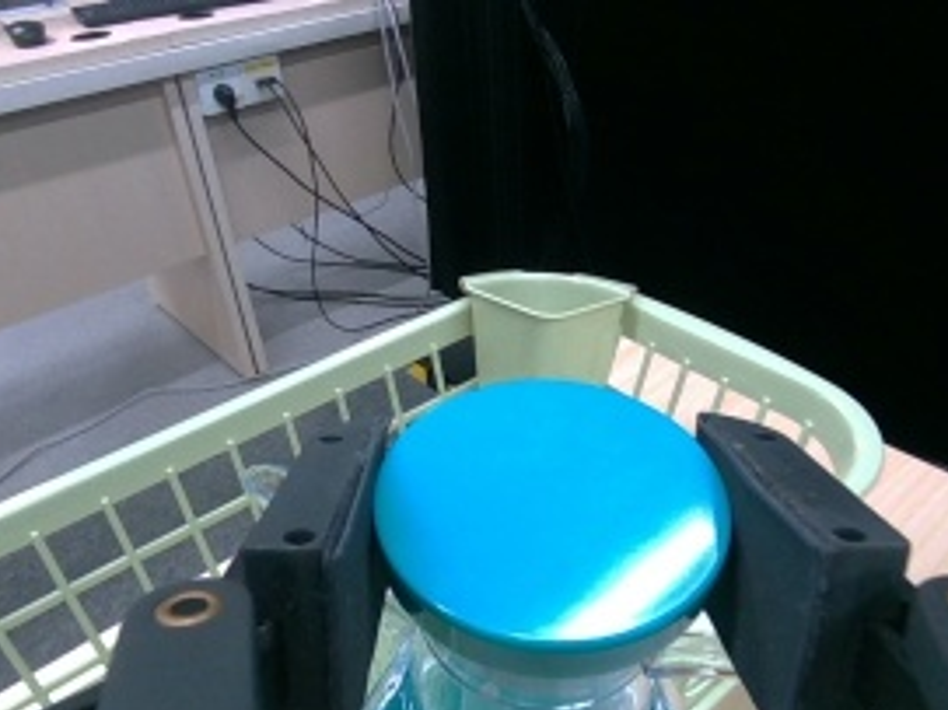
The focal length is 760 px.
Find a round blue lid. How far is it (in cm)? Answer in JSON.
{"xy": [550, 508], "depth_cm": 8.2}
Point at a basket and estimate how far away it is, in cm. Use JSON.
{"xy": [57, 575], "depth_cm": 32.7}
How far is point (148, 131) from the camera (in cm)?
138.8
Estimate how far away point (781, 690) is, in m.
0.077
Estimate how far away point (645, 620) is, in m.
0.073
